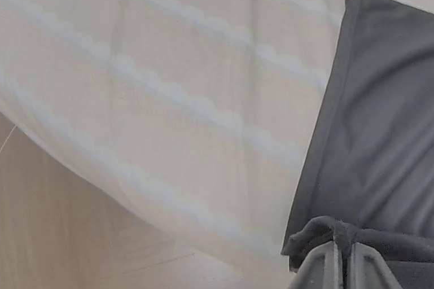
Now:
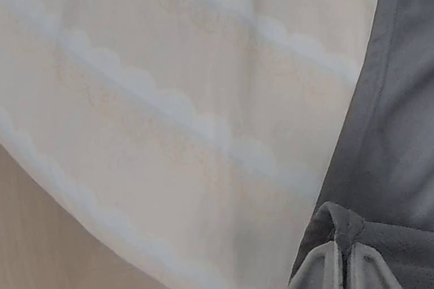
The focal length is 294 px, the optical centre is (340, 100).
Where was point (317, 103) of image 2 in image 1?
[300, 101]
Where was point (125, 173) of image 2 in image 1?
[168, 154]
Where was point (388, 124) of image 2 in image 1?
[349, 113]
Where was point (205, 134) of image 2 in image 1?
[225, 125]
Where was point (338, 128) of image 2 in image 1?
[315, 118]
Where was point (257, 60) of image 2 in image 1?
[257, 74]
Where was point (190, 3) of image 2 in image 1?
[206, 35]
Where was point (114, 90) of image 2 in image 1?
[156, 98]
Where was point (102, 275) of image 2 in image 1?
[112, 281]
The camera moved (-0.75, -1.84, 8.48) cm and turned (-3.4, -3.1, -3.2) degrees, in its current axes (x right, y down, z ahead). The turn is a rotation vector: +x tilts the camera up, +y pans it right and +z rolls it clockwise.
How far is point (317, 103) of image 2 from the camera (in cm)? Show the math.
Same point in image 1: (300, 101)
Lens distortion: small
Corrected for the turn = (300, 101) rotated by (3.4, 3.1, 3.2) degrees = (317, 82)
Parallax in y = 82 - 103 = -21 px
Pixels from centre = 82 - 100 = -18 px
Depth = (focal length · move down - pixels from centre · move ahead) / parallax = (294 · (-1.84) - (-18) · 8.48) / (-21) = (-540.96 - (-152.64)) / (-21) = -388.32 / (-21) = 18.5 cm
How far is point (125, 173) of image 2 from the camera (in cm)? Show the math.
Same point in image 1: (168, 154)
Lens distortion: too large to triangulate
Depth ≈ 14.2 cm
